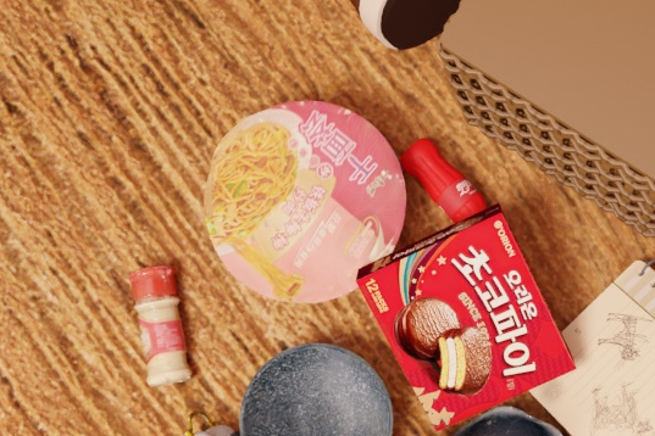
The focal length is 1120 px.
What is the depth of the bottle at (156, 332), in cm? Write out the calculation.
Edge pixels: (150, 266), (170, 384)
Actual size ≈ 11.0 cm
Size in pixels = √((170 - 150)² + (384 - 266)²) = 120 px
Depth = focal length × actual size / size in pixels = 1120 × 11.0 / 120 = 102.7 cm
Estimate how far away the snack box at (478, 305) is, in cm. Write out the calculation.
Edge pixels: (425, 239), (503, 403)
Actual size ≈ 15.5 cm
Size in pixels = √((503 - 425)² + (403 - 239)²) = 182 px
Depth = focal length × actual size / size in pixels = 1120 × 15.5 / 182 = 95.4 cm
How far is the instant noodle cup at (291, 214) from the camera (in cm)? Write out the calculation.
Edge pixels: (203, 201), (405, 201)
Actual size ≈ 18.2 cm
Size in pixels = 405 - 203 = 202 px
Depth = focal length × actual size / size in pixels = 1120 × 18.2 / 202 = 100.9 cm
